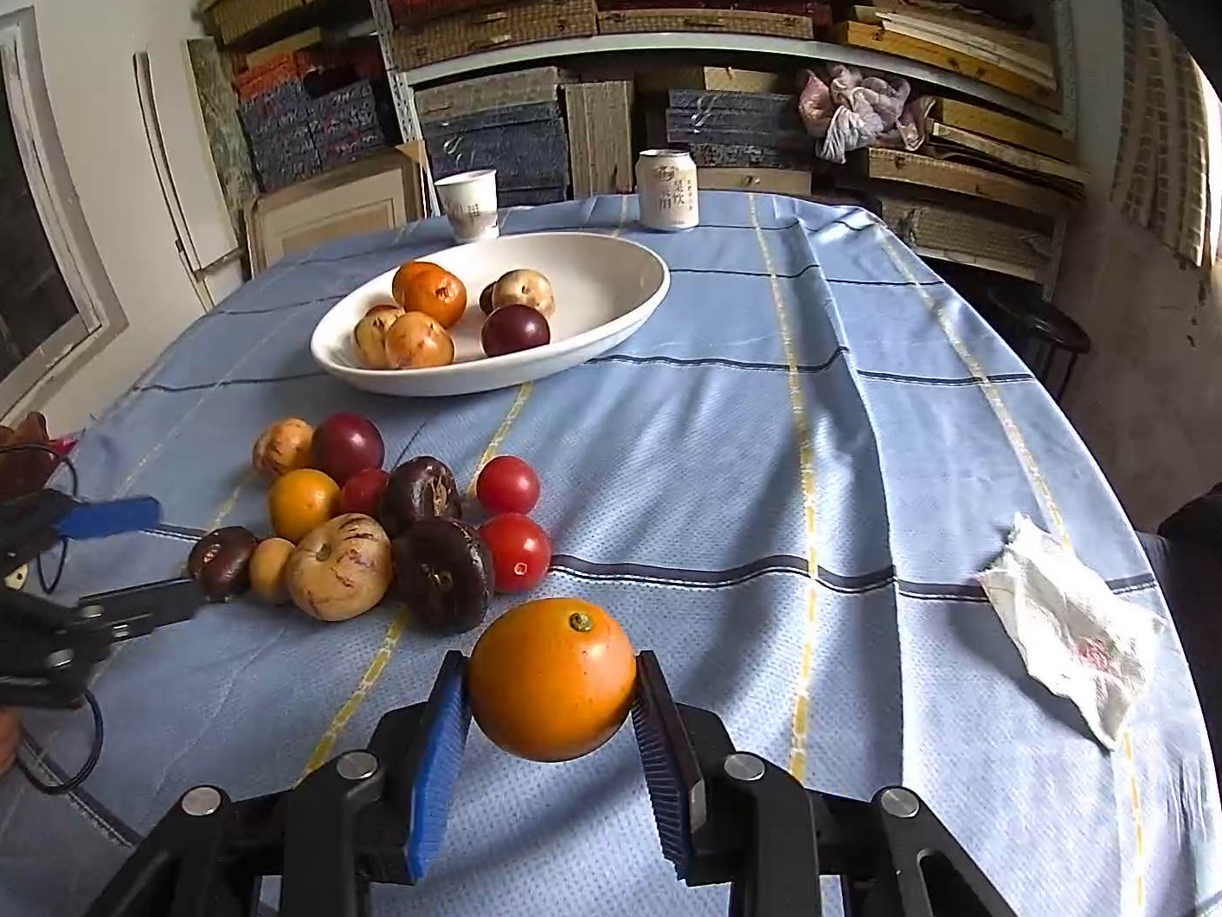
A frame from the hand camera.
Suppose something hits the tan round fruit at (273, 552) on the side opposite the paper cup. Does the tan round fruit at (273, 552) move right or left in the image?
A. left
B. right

B

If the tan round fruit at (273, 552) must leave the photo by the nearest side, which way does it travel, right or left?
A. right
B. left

B

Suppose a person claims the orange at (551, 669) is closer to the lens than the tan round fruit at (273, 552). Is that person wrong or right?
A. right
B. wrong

A

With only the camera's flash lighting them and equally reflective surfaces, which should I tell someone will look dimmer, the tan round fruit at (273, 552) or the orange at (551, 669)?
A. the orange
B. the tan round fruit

B

